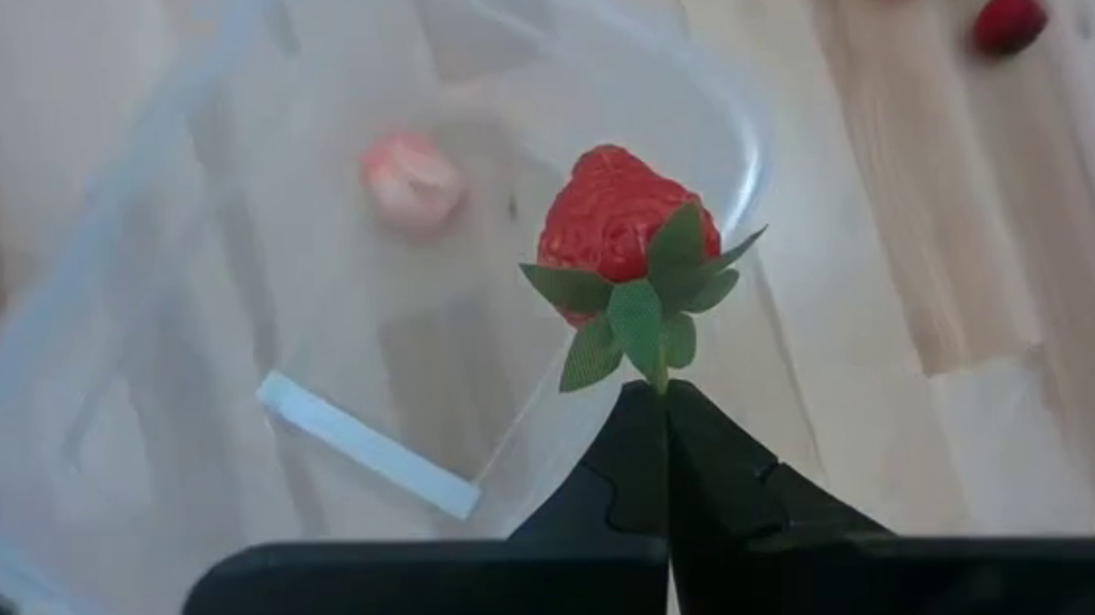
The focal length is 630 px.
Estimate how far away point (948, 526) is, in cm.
21.5
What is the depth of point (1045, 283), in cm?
22.0
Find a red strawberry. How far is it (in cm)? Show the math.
Position in the image: (1012, 20)
Edges: (987, 4), (1028, 45)
Apparent size = √((1028 − 987)² + (45 − 4)²) = 58 px
True size ≈ 2.0 cm
Depth = focal length × true size ÷ apparent size = 630 × 2.0 ÷ 58 = 21.7 cm
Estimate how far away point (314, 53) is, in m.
0.219
